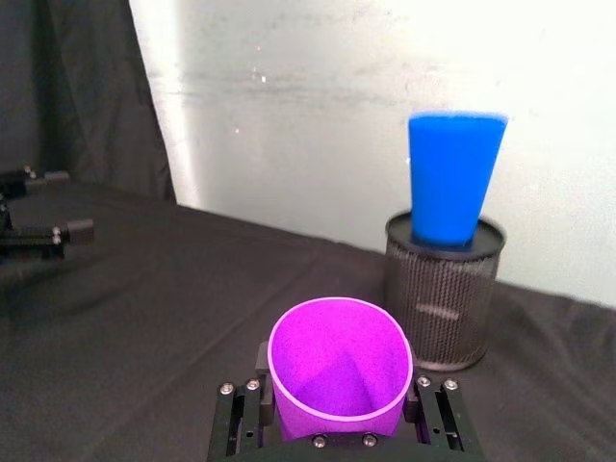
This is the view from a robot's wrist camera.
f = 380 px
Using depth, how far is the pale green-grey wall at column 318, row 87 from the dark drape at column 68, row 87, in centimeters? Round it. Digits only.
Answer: 50
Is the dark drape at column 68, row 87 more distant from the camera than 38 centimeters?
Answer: Yes.
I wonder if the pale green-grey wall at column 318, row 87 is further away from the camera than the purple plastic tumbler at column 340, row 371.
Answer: Yes.
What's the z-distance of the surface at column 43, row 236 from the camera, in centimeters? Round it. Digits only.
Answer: 28
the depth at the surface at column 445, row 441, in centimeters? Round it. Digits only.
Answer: 12
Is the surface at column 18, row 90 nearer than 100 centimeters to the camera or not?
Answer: Yes.
